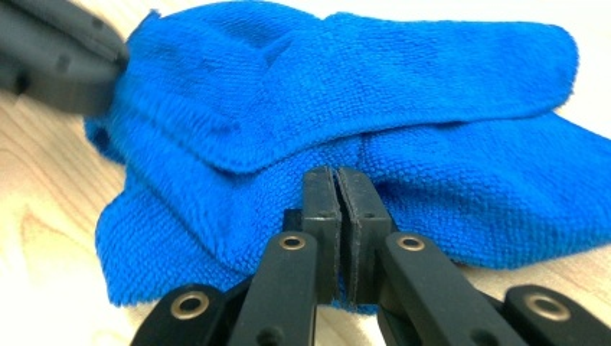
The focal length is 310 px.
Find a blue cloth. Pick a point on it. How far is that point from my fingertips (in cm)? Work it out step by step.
Where the fingertips would meet: pixel (329, 191), depth: about 11.2 cm
Blue cloth: pixel (268, 91), depth: about 10.6 cm
Forward = object depth - fingertip depth = 10.6 - 11.2 = -0.6 cm
Right of the fingertips: about -2.1 cm
Down from the fingertips: about -3.4 cm
Distance = sqrt(forward^2 + right^2 + down^2) = sqrt((-0.6)^2 + (-2.1)^2 + (-3.4)^2) = 4.0 cm
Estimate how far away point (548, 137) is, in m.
0.101
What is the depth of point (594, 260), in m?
0.116
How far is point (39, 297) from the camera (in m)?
0.109
